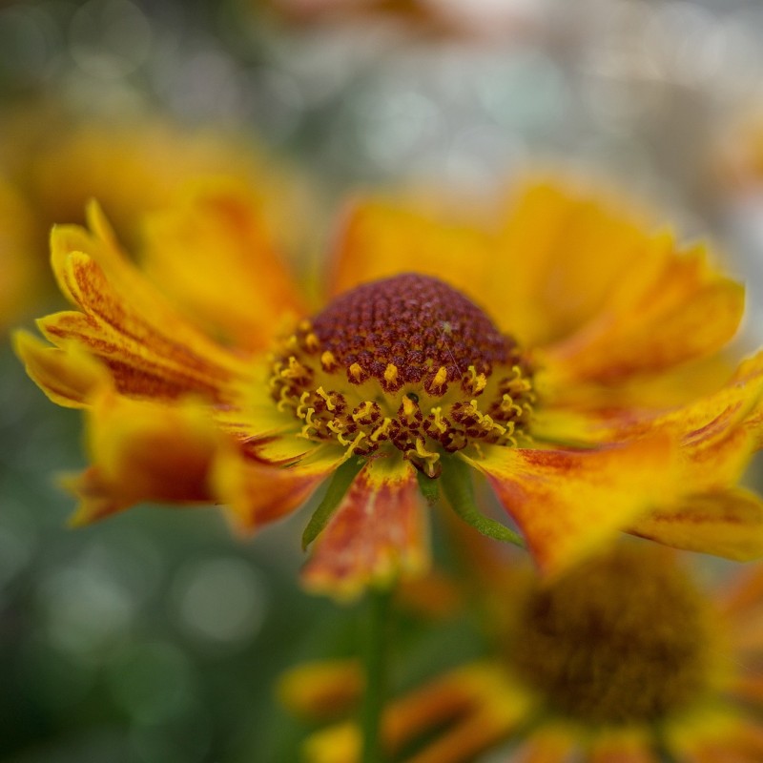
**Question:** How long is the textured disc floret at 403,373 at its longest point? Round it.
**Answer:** roughly 2 centimetres

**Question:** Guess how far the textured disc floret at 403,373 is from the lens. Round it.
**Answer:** roughly 12 centimetres

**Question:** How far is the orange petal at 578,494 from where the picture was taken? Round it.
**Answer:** roughly 10 centimetres

